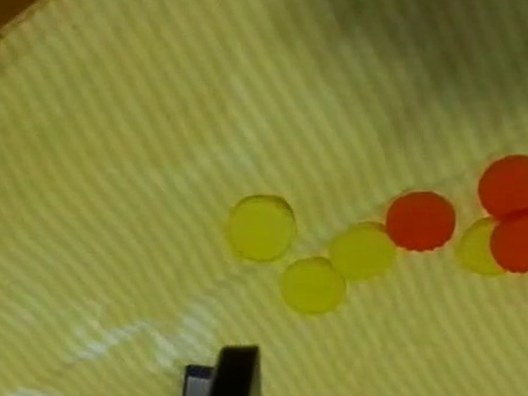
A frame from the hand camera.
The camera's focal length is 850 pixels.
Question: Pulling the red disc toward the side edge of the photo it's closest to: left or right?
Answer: Right

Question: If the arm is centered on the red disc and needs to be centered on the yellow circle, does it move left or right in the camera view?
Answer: Left

